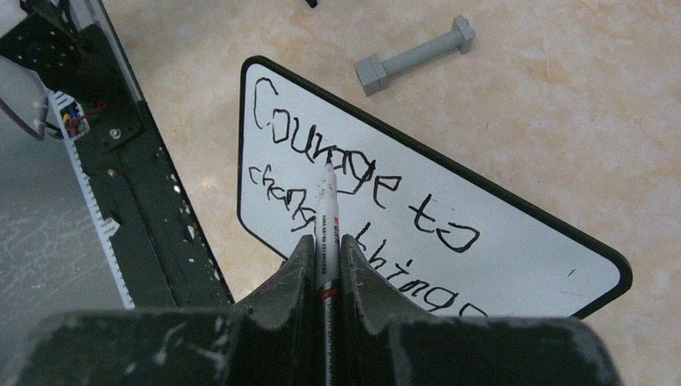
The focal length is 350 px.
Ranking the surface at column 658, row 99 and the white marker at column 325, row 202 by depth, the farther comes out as the surface at column 658, row 99.
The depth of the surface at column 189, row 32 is 49 centimetres.
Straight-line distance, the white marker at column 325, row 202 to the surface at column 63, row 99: 55 centimetres.
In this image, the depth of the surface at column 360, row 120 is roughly 24 centimetres.
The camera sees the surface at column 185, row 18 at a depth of 50 centimetres.
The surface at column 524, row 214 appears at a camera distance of 21 centimetres.
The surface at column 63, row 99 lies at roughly 51 centimetres from the camera.
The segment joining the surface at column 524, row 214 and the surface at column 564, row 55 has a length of 29 centimetres.
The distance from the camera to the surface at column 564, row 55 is 40 centimetres.
